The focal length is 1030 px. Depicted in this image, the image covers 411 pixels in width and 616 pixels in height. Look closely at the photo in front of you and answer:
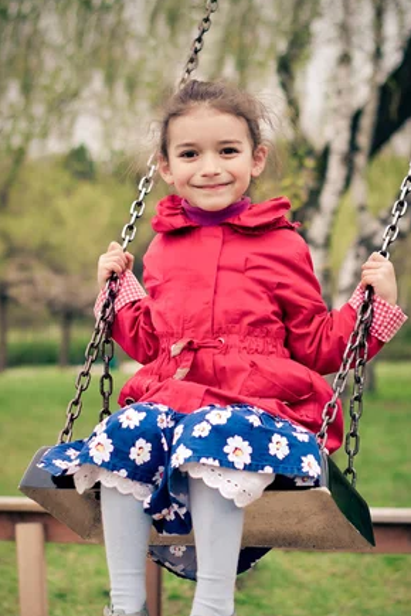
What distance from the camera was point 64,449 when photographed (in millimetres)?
2419

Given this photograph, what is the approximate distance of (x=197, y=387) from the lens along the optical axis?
2.42m

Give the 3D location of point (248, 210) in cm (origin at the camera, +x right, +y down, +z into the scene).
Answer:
(11, -25, 263)

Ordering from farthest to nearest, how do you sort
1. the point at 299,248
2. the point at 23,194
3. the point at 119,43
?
the point at 23,194
the point at 119,43
the point at 299,248

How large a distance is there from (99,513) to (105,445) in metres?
0.29

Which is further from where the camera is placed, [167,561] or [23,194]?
[23,194]

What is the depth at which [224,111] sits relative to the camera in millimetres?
2593

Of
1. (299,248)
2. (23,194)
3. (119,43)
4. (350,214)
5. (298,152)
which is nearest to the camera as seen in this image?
(299,248)

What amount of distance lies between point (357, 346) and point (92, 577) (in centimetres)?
441

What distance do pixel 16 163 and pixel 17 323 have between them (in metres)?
16.0

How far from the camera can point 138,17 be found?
29.6 feet

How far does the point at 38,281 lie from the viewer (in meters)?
21.3

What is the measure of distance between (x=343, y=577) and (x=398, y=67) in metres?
3.63

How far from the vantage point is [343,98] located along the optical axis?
648cm

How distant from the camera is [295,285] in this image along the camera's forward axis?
102 inches

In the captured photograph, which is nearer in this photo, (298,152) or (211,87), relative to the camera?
(211,87)

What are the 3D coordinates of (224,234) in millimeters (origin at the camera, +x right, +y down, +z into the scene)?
(49, -187, 2632)

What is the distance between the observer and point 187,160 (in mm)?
2605

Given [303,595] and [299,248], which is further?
[303,595]

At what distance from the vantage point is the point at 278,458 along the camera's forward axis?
222cm

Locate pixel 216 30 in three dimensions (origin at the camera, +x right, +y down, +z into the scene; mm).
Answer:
(79, -2039, 7660)

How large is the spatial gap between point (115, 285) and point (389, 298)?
71 cm

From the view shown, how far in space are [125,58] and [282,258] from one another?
6.91 m
